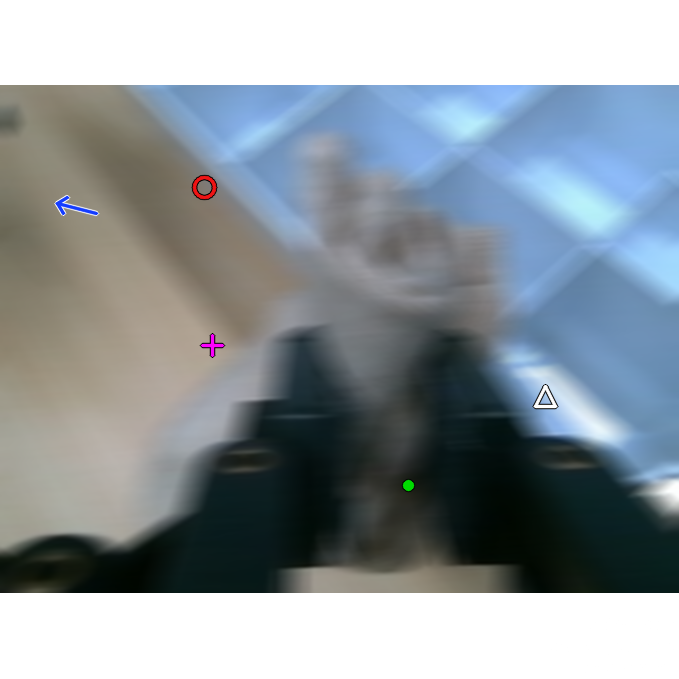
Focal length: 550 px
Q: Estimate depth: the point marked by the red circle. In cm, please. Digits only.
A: 29.5
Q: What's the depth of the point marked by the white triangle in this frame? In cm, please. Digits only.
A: 22.5
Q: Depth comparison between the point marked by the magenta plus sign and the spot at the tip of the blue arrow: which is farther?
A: spot at the tip of the blue arrow
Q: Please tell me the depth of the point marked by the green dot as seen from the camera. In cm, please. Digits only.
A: 9.5
